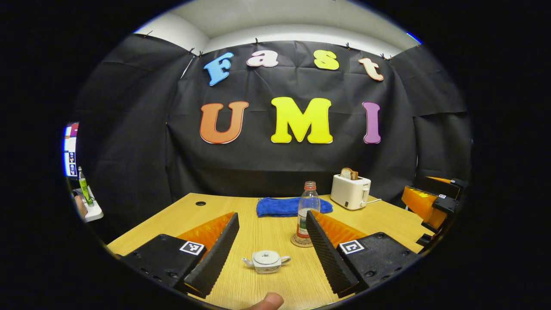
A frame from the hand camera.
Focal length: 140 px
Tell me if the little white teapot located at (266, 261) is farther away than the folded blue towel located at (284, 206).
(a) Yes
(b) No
b
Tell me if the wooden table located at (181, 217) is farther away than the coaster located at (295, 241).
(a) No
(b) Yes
b
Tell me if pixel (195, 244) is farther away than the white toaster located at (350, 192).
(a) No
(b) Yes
a
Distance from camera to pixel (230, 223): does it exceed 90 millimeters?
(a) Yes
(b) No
a
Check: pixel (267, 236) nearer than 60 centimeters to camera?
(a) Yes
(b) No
a
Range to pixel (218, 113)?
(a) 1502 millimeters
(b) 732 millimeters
b
